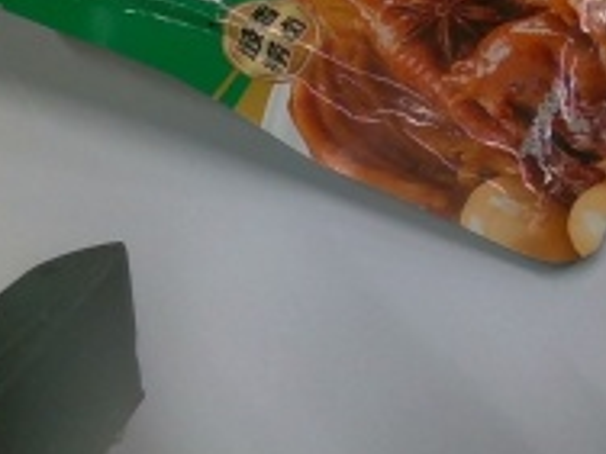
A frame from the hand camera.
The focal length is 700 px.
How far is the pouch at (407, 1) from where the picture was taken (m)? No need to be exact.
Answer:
0.18m
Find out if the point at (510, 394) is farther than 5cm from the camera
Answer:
Yep
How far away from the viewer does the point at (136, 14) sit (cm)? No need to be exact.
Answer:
19cm
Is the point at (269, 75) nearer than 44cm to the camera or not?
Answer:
Yep
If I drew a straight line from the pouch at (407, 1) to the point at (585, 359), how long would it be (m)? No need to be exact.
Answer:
0.10m
